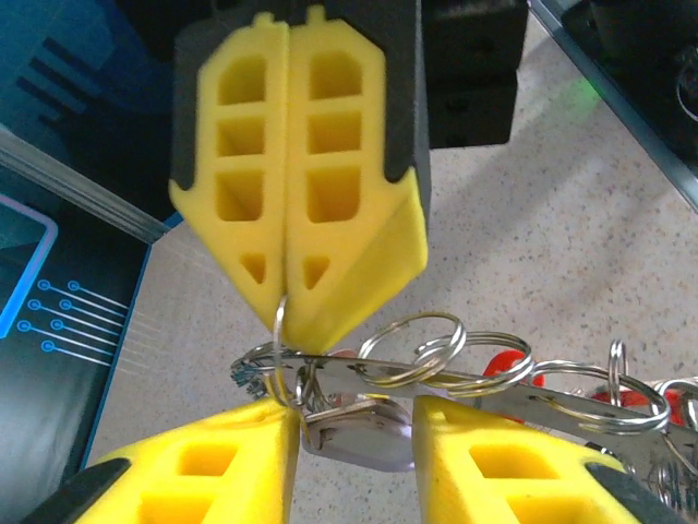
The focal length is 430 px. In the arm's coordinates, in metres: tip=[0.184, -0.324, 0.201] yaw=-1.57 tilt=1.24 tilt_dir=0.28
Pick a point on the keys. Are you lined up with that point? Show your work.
Keys: pixel (360, 439)
Going straight down, the gripper lands at: (365, 421)
Gap right in the picture ≈ -0.007 m
Gap up in the picture ≈ -0.001 m
Picture right, in the arm's axes = (cos(yaw), sin(yaw)) = (cos(-1.57), sin(-1.57)) = (0.001, -1.000)
Picture up, in the arm's axes = (-sin(yaw), cos(yaw)) = (1.000, 0.001)
Move = gap right × picture right + gap up × picture up = -0.007 × (0.001, -1.000) + (-0.001) × (1.000, 0.001) = (-0.001, 0.007) m
Goal = tip + move = (0.184, -0.324) + (-0.001, 0.007) = (0.183, -0.317) m
Length of the move = √((-0.001)² + 0.007²) = 0.007 m
Lined up (within 0.02 m)? 0.007 < 0.02, so yes
